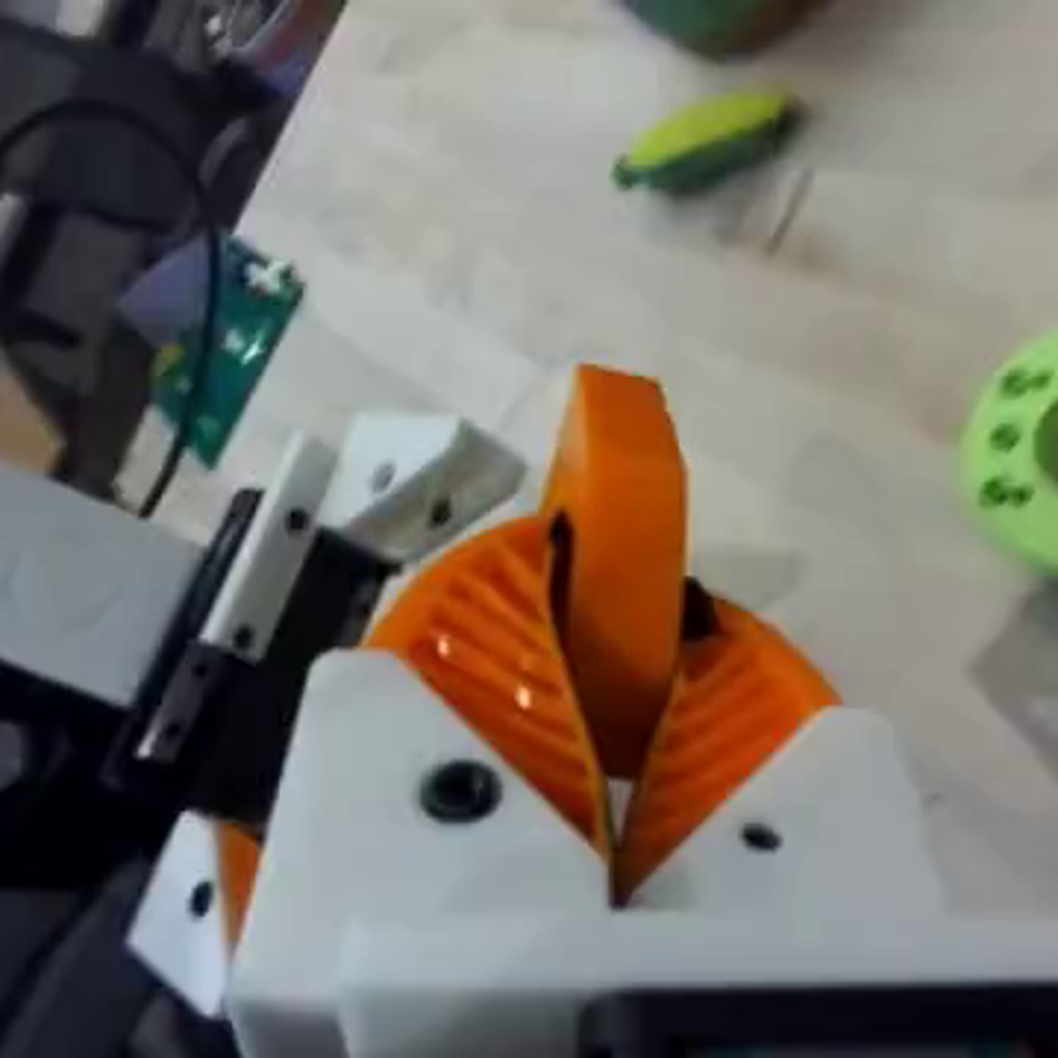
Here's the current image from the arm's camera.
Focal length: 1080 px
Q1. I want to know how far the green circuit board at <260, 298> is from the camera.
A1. About 80.7 centimetres

